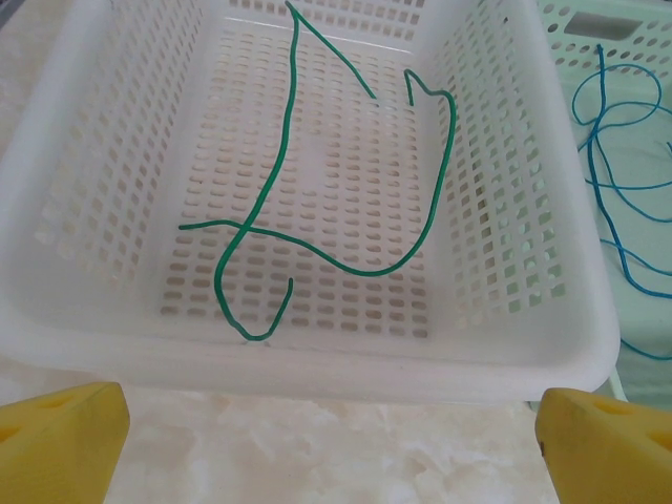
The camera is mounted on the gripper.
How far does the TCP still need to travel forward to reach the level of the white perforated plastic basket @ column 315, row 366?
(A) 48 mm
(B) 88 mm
A
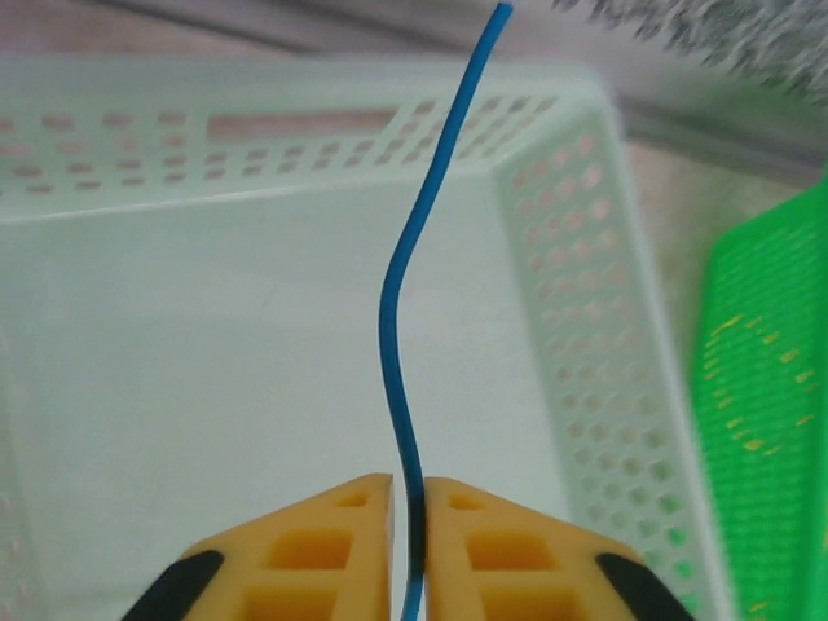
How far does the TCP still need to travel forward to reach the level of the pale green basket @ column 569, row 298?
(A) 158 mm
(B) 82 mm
A
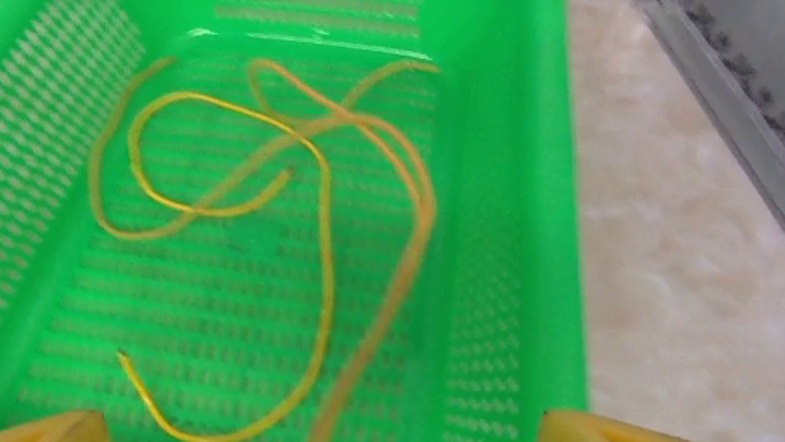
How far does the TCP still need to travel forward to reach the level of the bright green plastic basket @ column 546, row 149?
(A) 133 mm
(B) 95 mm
A
